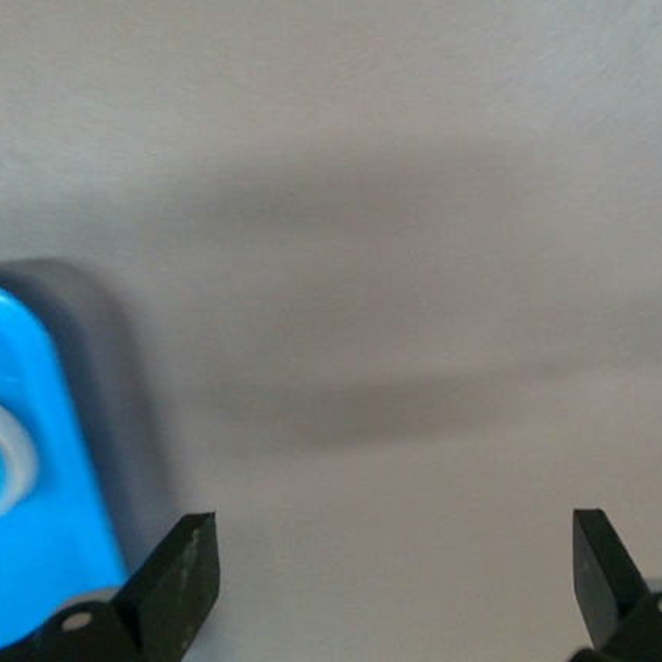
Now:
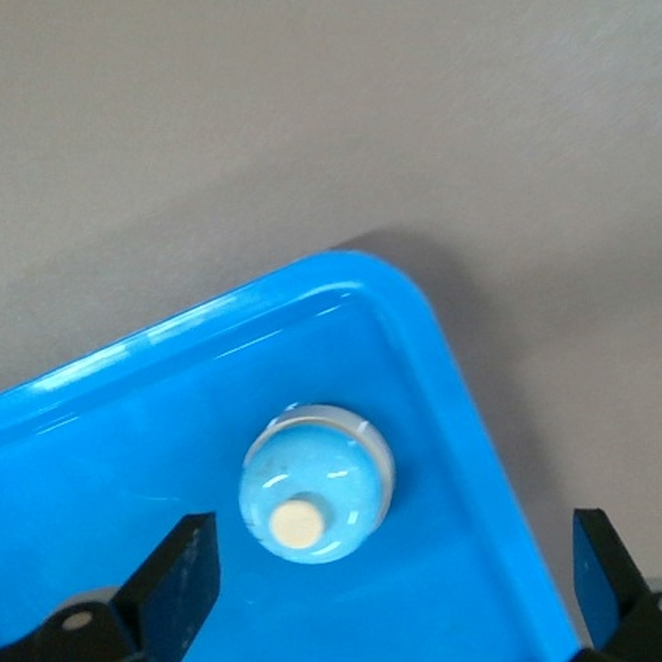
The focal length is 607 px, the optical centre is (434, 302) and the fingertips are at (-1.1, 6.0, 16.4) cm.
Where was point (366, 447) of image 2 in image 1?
out of view
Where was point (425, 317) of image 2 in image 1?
[45, 351]
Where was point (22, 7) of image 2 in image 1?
out of view
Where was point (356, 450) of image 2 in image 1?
out of view
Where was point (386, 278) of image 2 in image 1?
[11, 311]
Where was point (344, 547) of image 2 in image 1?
out of view
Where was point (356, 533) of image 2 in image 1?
out of view
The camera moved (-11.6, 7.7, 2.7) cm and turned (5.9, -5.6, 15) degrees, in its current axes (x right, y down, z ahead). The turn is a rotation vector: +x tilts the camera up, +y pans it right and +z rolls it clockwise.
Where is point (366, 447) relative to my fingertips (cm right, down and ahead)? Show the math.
In image 1: out of view, so can't triangulate
Depth by eye ≈ 25.0 cm
Right of the camera = (x - centre x) × depth / focal length = (366 - 434) × 25.0 / 607 = -2.8 cm
Down from the camera = (y - centre y) × depth / focal length = (447 - 302) × 25.0 / 607 = 6.0 cm
Offset = (right, down, depth) - fingertips = (-2.8, 6.0, 25.0) - (-1.1, 6.0, 16.4) = (-1.7, 0.0, 8.6) cm
Between the fingers? no
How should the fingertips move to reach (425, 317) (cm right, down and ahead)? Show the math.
In image 1: (45, 351)
Lens distortion: small
Corrected for the turn = (45, 351) rotated by (-5.9, 5.6, -15) degrees = (149, 499)
Disparity in x = 149 - 425 = -276 px
Pixels from centre = 149 - 434 = -285 px
Depth = (focal length × move right - pixels from centre × move ahead) / disparity = (607 × (-11.6) - (-285) × 2.7) / (-276) = (-7041.2 - (-769.5)) / (-276) = -6271.7 / (-276) = 22.7 cm
Right of the camera = (x - centre x) × depth / focal length = (425 - 434) × 22.7 / 607 = -0.3 cm
Down from the camera = (y - centre y) × depth / focal length = (317 - 302) × 22.7 / 607 = 0.6 cm
Offset = (right, down, depth) - fingertips = (-0.3, 0.6, 22.7) - (-1.1, 6.0, 16.4) = (0.8, -5.4, 6.3) cm
Between the fingers? no
